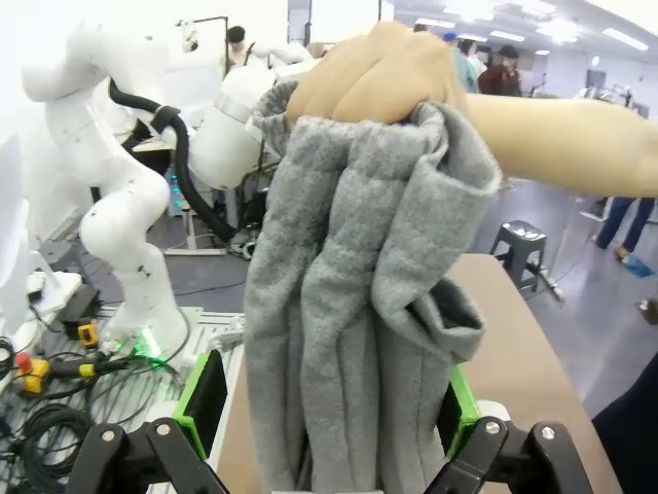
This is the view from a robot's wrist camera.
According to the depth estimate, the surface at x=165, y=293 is 74 cm from the camera.
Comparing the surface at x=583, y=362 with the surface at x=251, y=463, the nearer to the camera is the surface at x=251, y=463.
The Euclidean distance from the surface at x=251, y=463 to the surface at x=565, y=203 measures 447 cm.
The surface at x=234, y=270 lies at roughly 255 cm from the camera.
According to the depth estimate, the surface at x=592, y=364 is 166 cm from the camera.
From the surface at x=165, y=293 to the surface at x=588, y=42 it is 682 cm.
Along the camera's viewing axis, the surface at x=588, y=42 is 427 cm out.
